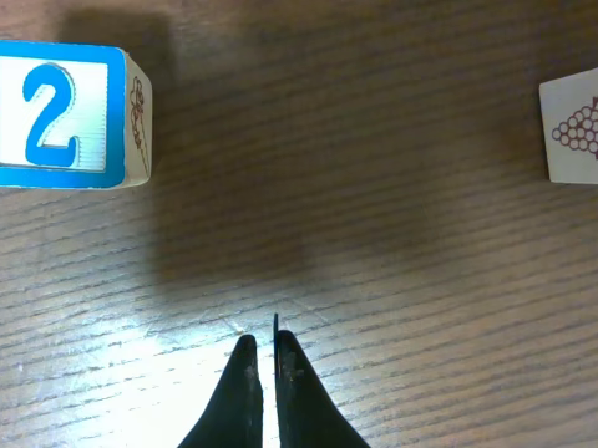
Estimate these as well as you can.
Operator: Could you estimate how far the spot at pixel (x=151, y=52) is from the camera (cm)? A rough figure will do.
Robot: The camera is separated from the spot at pixel (x=151, y=52) by 11 cm.
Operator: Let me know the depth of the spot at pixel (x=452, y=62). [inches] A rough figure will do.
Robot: The distance between the lens and the spot at pixel (x=452, y=62) is 5 in.
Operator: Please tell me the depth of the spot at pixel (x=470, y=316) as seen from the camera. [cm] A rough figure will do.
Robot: The z-distance from the camera to the spot at pixel (x=470, y=316) is 13 cm.
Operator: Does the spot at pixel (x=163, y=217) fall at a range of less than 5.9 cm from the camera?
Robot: No.
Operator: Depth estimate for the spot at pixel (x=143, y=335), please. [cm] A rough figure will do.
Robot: The camera sees the spot at pixel (x=143, y=335) at a depth of 12 cm.
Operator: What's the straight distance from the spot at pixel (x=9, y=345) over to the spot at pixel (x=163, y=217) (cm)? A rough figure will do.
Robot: As the crow flies, the spot at pixel (x=9, y=345) to the spot at pixel (x=163, y=217) is 6 cm.
